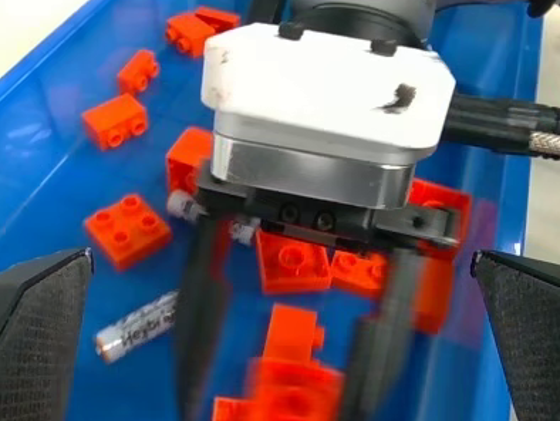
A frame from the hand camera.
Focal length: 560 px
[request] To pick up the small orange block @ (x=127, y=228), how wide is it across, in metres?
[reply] 0.029 metres
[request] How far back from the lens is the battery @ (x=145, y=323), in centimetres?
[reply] 23.1 centimetres
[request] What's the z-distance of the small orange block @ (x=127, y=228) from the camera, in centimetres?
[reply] 26.2 centimetres
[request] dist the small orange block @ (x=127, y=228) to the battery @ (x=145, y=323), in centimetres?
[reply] 5.1 centimetres
